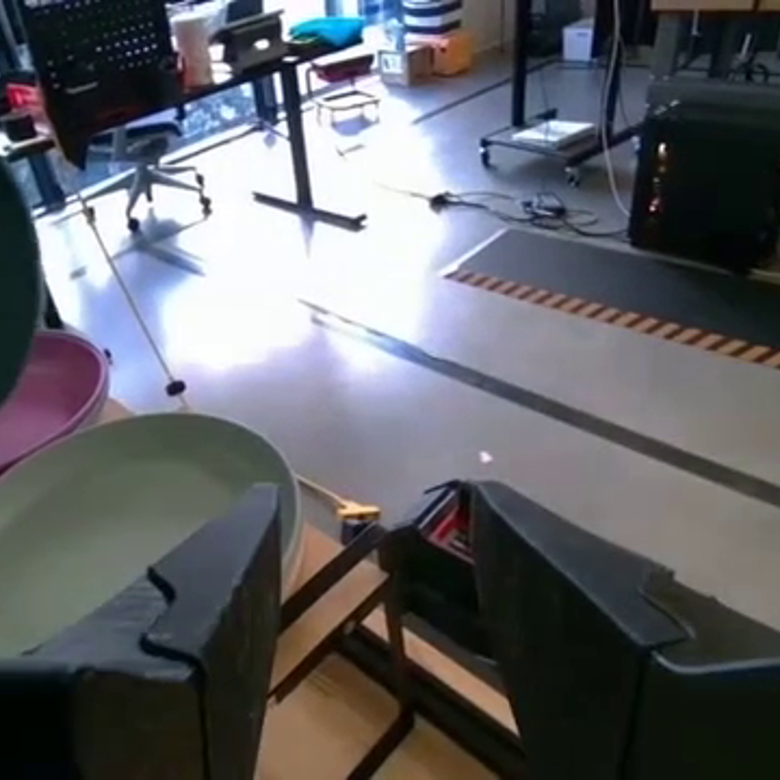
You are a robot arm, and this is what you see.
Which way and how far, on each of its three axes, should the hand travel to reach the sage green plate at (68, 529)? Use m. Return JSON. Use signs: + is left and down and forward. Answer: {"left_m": 0.146, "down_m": 0.151, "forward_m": 0.239}
